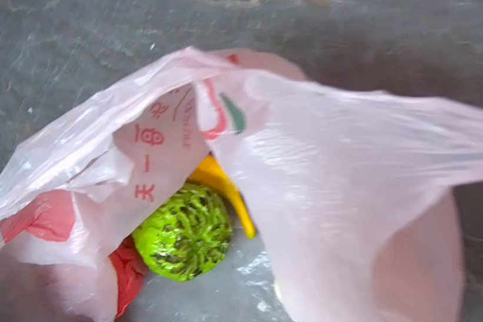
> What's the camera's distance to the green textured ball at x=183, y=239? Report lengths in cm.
27.0 centimetres
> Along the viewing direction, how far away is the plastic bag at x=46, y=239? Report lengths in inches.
9.5 inches
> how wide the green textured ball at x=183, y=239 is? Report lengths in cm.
6.6 centimetres
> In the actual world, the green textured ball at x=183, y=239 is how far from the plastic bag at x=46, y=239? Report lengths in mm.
83 millimetres
